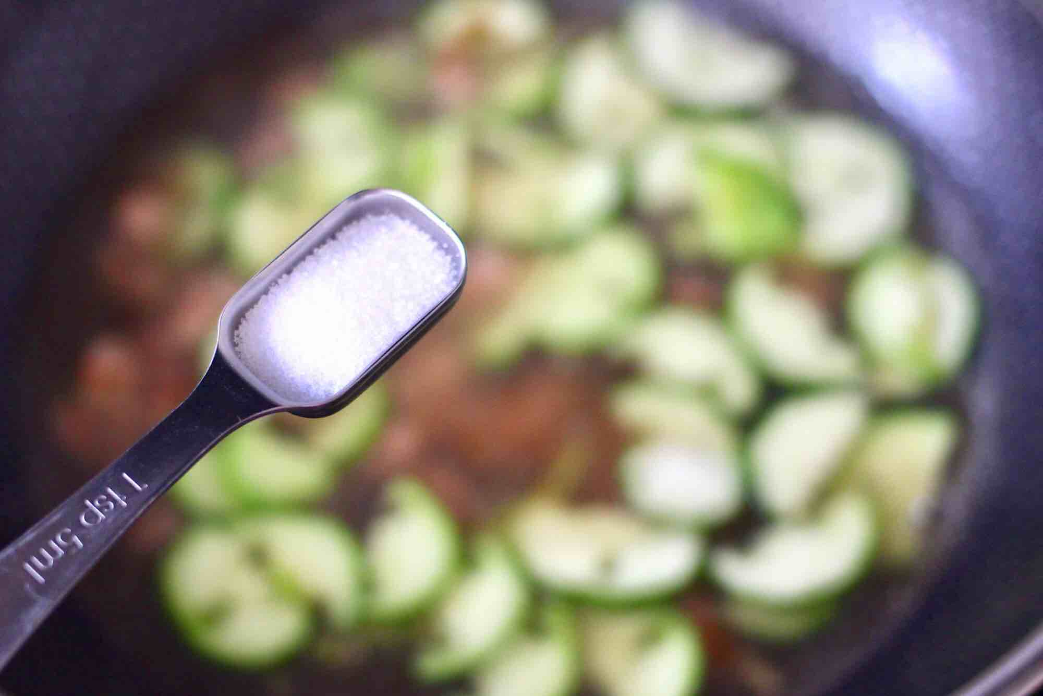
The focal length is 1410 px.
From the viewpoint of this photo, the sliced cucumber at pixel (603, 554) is 32 centimeters away.
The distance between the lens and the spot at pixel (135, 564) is 32 centimeters.
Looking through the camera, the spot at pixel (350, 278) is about 28 centimeters away.
